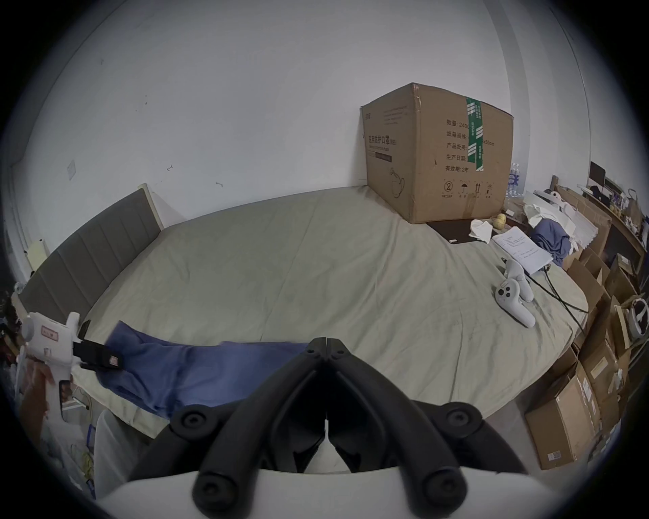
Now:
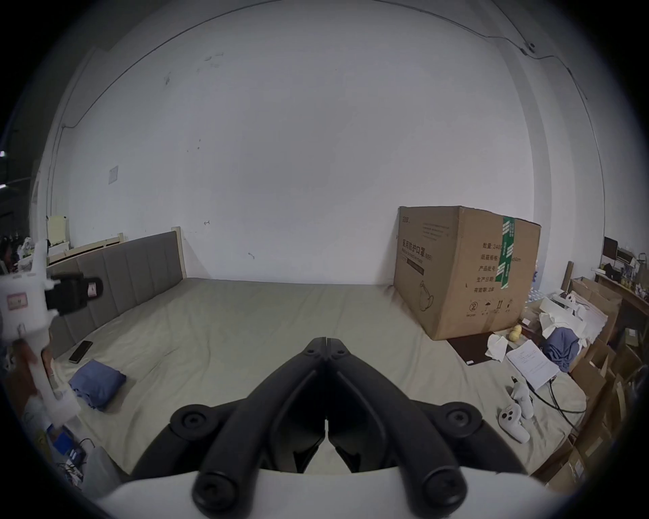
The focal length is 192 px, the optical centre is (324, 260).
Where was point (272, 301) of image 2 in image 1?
[246, 218]
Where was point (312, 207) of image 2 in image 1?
[269, 121]
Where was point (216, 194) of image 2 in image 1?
[173, 138]
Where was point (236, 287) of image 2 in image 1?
[210, 218]
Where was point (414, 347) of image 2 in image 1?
[390, 229]
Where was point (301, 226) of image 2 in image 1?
[262, 142]
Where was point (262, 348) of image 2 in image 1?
[237, 255]
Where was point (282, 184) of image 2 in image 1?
[236, 107]
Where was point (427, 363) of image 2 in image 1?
[405, 241]
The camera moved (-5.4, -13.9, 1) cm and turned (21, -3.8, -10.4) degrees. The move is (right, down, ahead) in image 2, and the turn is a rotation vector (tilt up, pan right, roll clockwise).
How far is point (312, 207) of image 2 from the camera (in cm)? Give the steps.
Same point in image 1: (269, 121)
Lens distortion: too large to triangulate
Depth ≈ 110.8 cm
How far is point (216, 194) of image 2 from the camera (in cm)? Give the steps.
Same point in image 1: (173, 138)
Lens distortion: too large to triangulate
Depth ≈ 109.4 cm
